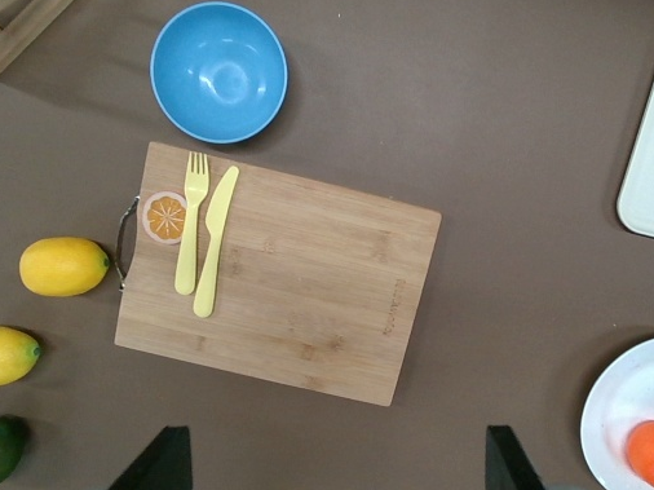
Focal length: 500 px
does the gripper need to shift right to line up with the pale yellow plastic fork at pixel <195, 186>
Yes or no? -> No.
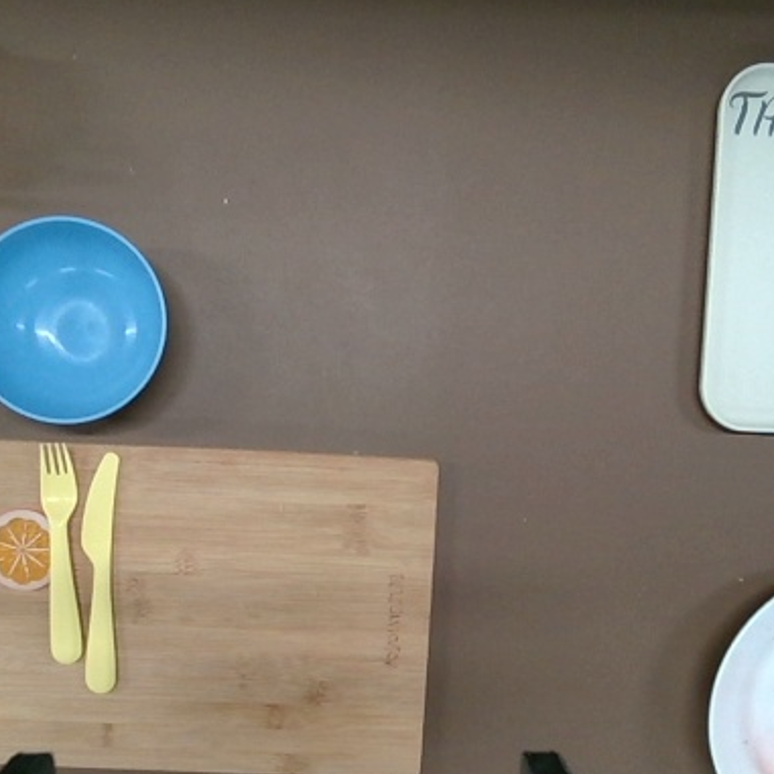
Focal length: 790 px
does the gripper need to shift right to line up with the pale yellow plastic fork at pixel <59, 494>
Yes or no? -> No.
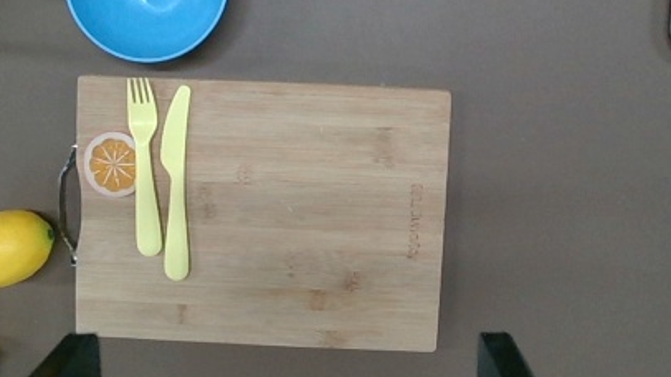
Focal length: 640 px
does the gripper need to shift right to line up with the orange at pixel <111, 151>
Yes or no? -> No.
